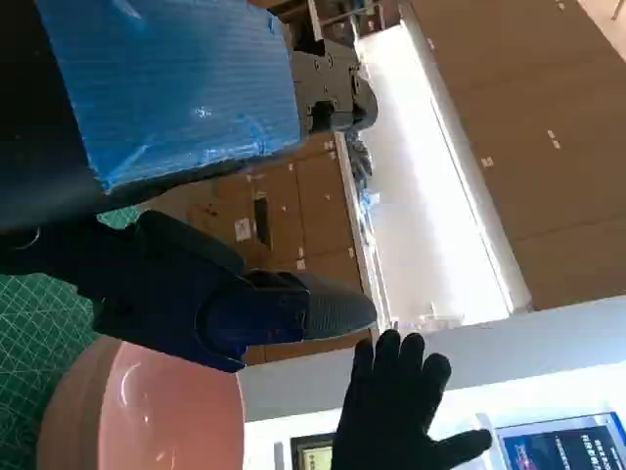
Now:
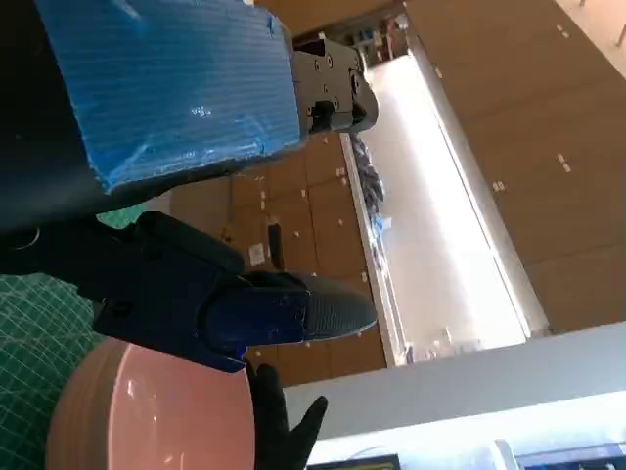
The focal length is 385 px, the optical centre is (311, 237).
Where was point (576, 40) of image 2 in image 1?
[572, 12]
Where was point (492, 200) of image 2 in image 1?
[481, 175]
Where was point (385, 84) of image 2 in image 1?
[376, 55]
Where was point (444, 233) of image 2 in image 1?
[432, 209]
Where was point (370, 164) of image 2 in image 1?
[359, 139]
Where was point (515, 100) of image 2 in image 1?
[508, 74]
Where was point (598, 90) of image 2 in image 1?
[591, 65]
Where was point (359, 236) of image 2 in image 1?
[346, 211]
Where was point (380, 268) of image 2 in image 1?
[367, 244]
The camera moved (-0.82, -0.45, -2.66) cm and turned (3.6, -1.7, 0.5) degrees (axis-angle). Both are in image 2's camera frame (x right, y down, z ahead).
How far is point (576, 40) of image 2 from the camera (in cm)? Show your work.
In image 1: (572, 12)
Lens distortion: small
With the camera's turn undone = (572, 12) rotated by (-3.6, 1.7, -0.5) degrees = (578, 37)
Disparity in y = 37 - 40 = -3 px, too small to triangulate
Estimated depth: about 225.2 cm
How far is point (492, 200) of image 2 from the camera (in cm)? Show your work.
In image 1: (481, 175)
Lens distortion: small
With the camera's turn undone = (481, 175) rotated by (-3.6, 1.7, -0.5) degrees = (493, 197)
Disparity in y = 197 - 200 = -3 px, too small to triangulate
Estimated depth: about 192.4 cm
